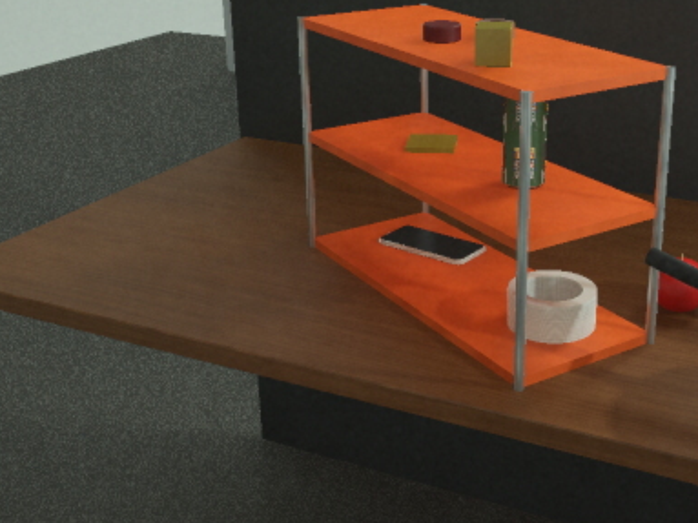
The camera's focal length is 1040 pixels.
depth from camera for the spot at (350, 235)
A rough figure will do. Answer: approximately 159 centimetres
For this image, is the camera closer to the spot at (514, 155) or not, when compared with the phone near (432, 245)? Write 1 for yes and 0 for no. Answer: 1
Which is the far one, the spot at (522, 469) or the tile near (431, 143)? Answer: the spot at (522, 469)
Please tell me the depth of the spot at (383, 157) as seen from the camera. A rough figure will do. Answer: approximately 140 centimetres
depth of the spot at (471, 265)
A rough figure will do. Answer: approximately 147 centimetres
dist the tile near (431, 143) to the phone near (432, 245)? A rough figure will do. Answer: approximately 17 centimetres
Hey, which is nearer the camera, the spot at (636, 101) or the spot at (48, 465)? Answer: the spot at (636, 101)
How much is the distance from the spot at (48, 465) to the spot at (522, 469)? A rough figure will do. Answer: approximately 105 centimetres
